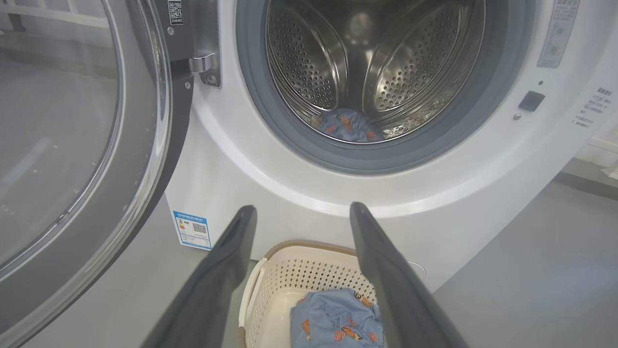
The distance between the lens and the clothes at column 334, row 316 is 464 millimetres.
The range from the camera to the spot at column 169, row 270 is 499 millimetres.
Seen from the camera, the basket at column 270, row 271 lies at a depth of 445 millimetres.
